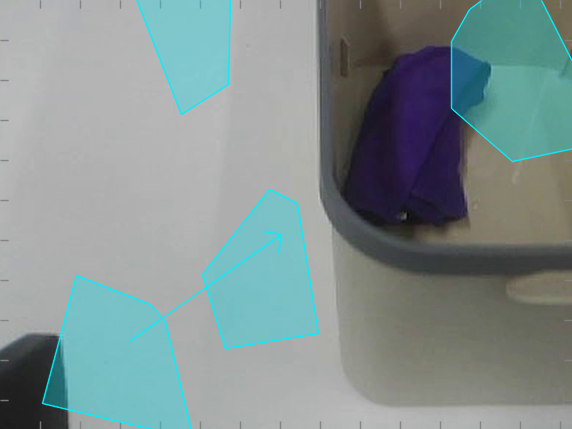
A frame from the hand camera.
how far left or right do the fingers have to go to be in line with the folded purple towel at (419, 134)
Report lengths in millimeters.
right: 66 millimetres
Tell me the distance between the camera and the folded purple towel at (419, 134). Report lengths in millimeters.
540 millimetres
